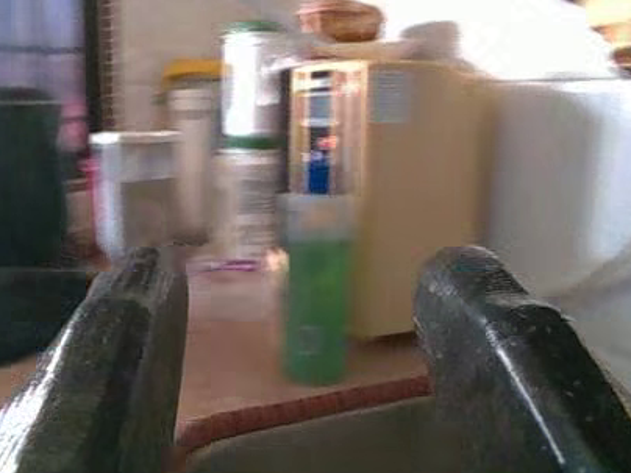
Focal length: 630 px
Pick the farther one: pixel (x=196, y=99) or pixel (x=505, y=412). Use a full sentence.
Comparing how far pixel (x=196, y=99) and pixel (x=505, y=412) are from the camera, the farther is pixel (x=196, y=99).
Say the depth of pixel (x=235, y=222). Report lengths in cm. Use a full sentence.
The distance from the camera to pixel (x=235, y=222) comes out to 88.0 centimetres.
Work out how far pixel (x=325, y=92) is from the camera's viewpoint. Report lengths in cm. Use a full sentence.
The estimated depth of pixel (x=325, y=92) from the camera is 63.5 centimetres.
